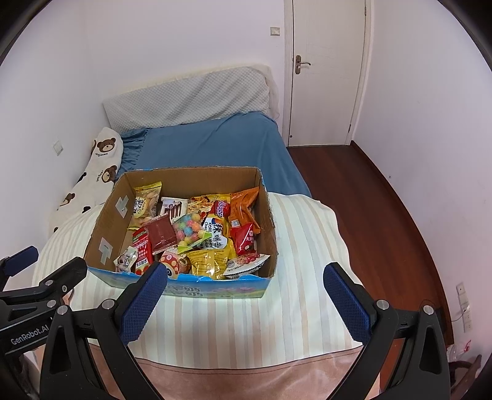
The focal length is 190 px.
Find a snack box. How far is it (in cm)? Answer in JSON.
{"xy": [110, 239], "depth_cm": 33.3}
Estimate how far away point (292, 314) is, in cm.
30.9
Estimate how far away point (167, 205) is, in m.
0.42
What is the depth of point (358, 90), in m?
1.44
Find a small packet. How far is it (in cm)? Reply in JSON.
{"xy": [248, 263], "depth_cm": 30.3}
